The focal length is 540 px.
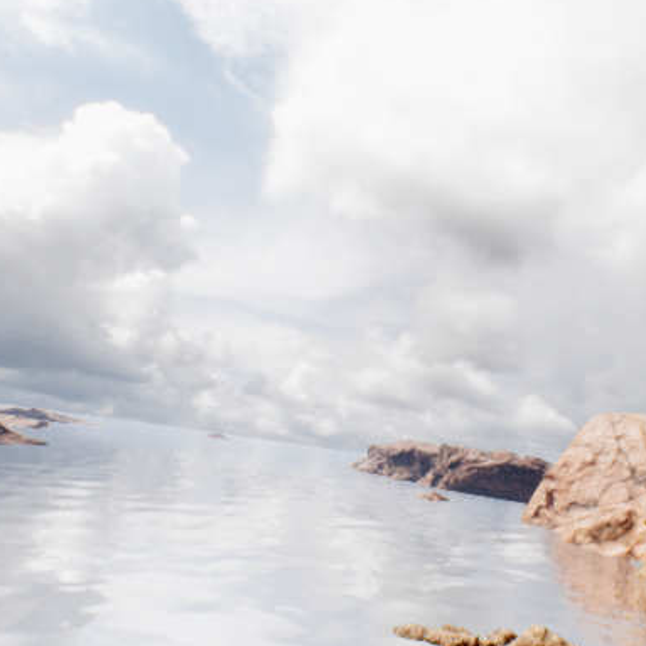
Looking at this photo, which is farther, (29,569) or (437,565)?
(437,565)

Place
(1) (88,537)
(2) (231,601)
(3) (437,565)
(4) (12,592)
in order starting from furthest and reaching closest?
1. (3) (437,565)
2. (1) (88,537)
3. (2) (231,601)
4. (4) (12,592)

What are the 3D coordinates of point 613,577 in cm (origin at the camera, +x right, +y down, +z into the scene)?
(3788, 3313, 6659)

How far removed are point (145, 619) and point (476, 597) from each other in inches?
1184

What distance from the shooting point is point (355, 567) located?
55394mm

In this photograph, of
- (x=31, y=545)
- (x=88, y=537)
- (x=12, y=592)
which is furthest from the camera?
(x=88, y=537)

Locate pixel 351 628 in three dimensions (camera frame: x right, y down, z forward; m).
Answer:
(2.21, 21.45, 37.61)

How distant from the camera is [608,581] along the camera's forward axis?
64087 mm

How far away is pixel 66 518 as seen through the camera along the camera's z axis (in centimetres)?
6197

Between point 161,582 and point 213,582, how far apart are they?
13.4 feet

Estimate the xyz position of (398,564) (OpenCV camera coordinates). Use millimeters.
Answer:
(8747, 26942, 59332)

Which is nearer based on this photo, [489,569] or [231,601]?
[231,601]

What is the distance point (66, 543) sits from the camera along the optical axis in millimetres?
51252

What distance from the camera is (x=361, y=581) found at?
50.4 meters

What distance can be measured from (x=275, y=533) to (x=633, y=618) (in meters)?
40.2

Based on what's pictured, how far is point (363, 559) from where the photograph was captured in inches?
2355

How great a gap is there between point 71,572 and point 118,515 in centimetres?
2529

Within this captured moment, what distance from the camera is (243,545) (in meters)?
59.2

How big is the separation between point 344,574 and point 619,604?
28.8 m

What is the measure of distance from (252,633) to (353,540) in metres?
37.2

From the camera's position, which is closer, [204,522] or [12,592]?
[12,592]

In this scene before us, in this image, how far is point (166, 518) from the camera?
69.0m

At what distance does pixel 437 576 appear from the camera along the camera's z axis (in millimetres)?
56109
